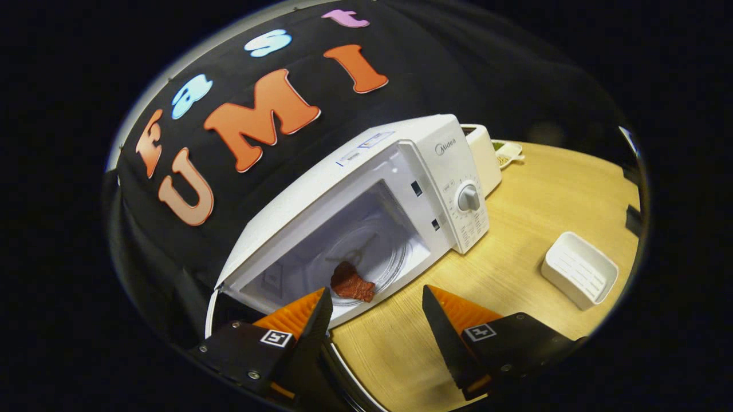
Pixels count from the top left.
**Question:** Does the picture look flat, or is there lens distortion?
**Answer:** Strong fisheye distortion

**Question:** How far is the point at pixel (507, 152) from where the picture was taken in centimetres? Just the number.
**Answer:** 39.9

**Question:** Between the surface at (408, 330) and the microwave at pixel (413, 166), what's the distance in centimetres? Just the number.
**Answer:** 28.0

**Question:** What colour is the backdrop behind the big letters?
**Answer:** The backdrop is black.

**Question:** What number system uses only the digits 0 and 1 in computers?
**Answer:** Binary

**Question:** Depth estimate for the surface at (266, 88), please. Give it in centimetres. Just the number.
**Answer:** 41.1

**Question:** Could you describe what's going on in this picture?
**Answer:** A two-jawed gripper faces an open microwave on a wooden-looking table, with a reddish-brown item that looks like food inside. A small white container sits on the table to the right. Behind it all is a dark backdrop decorated with large colourful letters.

**Question:** So how far away from us is the surface at (505, 98) in this picture in centimetres? Just the number.
**Answer:** 62.8

